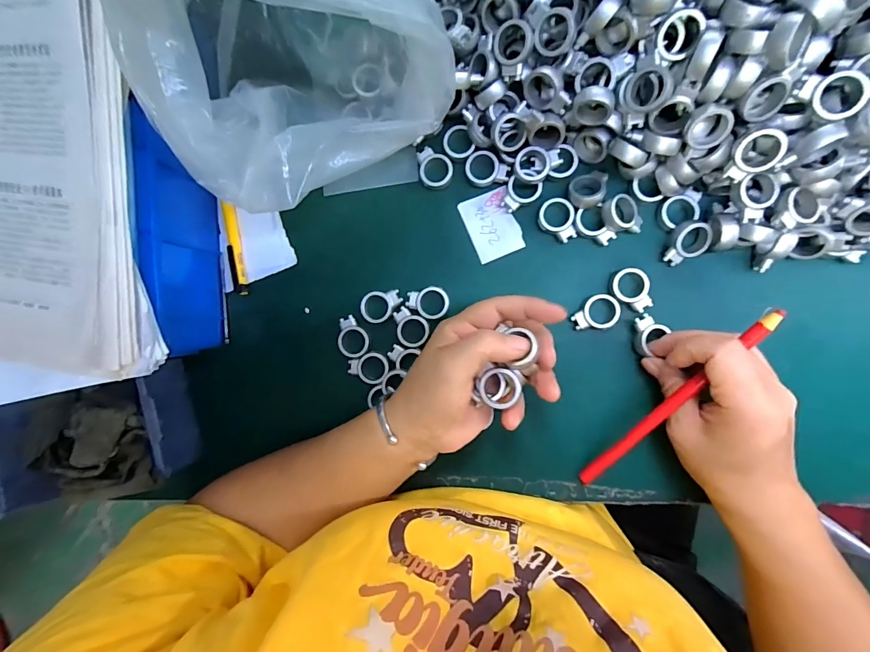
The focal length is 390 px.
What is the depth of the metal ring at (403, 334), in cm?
31.5
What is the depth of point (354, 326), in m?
0.320
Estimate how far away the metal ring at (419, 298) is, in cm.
31.6
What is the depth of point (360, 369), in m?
0.317
